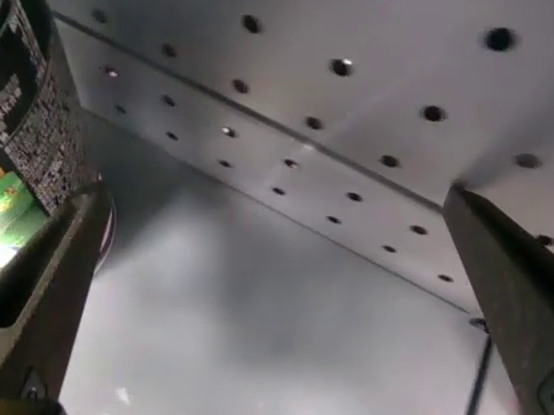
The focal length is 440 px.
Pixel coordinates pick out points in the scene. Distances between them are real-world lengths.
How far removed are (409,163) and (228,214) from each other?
0.311 feet

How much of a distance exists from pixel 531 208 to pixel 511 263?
3.6 cm

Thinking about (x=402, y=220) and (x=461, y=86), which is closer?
(x=461, y=86)

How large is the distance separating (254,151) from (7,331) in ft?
0.36

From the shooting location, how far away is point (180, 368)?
0.578ft

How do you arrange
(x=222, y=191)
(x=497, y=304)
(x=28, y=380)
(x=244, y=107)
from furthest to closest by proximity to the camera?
(x=222, y=191), (x=244, y=107), (x=497, y=304), (x=28, y=380)

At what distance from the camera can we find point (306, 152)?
150 mm

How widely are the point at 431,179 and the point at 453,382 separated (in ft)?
0.35

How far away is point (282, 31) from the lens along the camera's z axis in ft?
0.35

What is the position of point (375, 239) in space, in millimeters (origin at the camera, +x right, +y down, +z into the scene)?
(40, 13, 181)

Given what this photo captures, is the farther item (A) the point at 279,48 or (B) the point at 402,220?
(B) the point at 402,220

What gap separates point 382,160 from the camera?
135 millimetres

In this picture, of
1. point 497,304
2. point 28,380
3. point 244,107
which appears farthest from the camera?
point 244,107

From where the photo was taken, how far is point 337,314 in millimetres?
195

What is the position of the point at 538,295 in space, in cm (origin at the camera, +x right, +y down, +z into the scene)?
(4.9, 1.7, 8.4)

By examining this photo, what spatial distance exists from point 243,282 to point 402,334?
0.07 meters

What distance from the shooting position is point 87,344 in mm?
173

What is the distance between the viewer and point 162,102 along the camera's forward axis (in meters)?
0.17

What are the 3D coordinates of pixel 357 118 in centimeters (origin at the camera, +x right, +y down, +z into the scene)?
(2.2, -2.5, 12.2)

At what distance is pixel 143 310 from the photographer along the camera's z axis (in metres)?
0.18

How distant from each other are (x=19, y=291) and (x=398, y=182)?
0.11 metres

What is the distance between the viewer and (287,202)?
0.19 meters

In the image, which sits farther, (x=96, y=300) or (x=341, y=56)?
(x=96, y=300)
